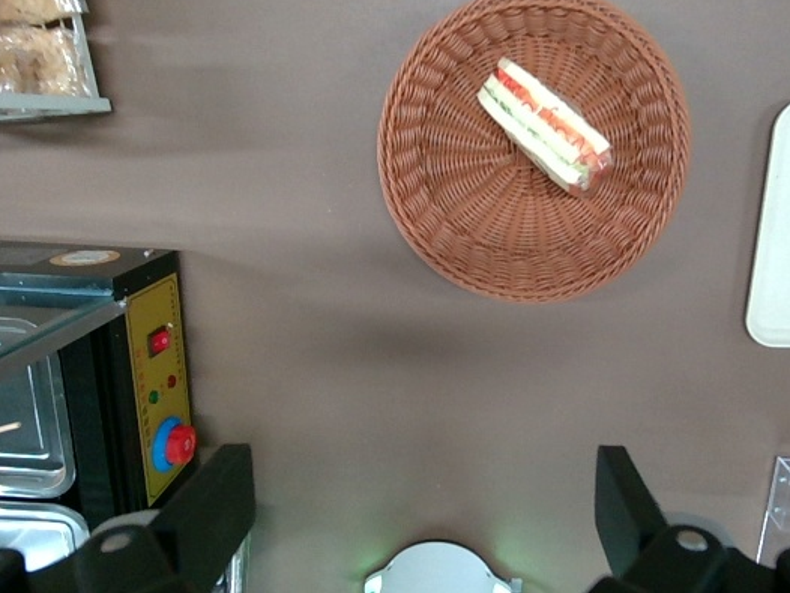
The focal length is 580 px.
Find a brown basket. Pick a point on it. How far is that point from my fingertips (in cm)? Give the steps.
Where the fingertips would meet: at (429, 454), depth ≈ 16.3 cm
Brown basket: at (473, 206), depth ≈ 61.1 cm
Ahead = object depth − fingertip depth = 61.1 − 16.3 = 44.8 cm
Right of the fingertips ≈ 1.3 cm
Down from the fingertips ≈ -11.6 cm
Distance = √(ahead² + right² + down²) = √(44.8² + 1.3² + (-11.6)²) = 46.3 cm
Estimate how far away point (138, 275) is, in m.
0.573
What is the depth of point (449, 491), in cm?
71.8
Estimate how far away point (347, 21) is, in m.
0.580
